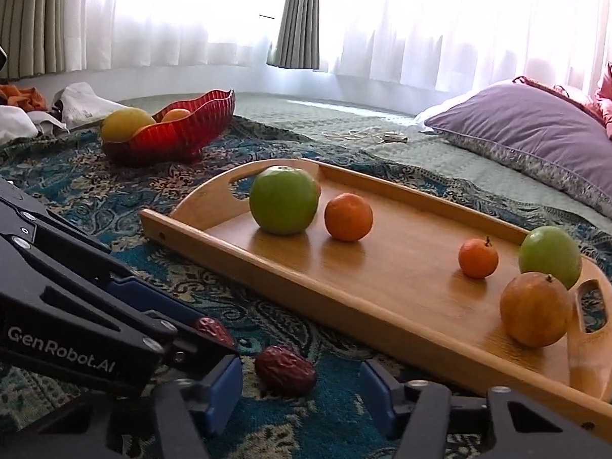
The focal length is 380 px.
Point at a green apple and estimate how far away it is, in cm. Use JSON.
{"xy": [283, 198], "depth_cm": 28.4}
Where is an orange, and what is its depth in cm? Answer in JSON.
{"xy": [348, 214], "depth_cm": 29.3}
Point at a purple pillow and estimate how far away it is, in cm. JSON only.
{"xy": [514, 125], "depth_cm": 79.6}
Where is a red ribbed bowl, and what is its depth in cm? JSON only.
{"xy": [179, 140], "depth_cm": 44.5}
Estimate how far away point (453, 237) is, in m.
0.346
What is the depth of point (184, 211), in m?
0.290
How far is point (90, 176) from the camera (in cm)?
41.5
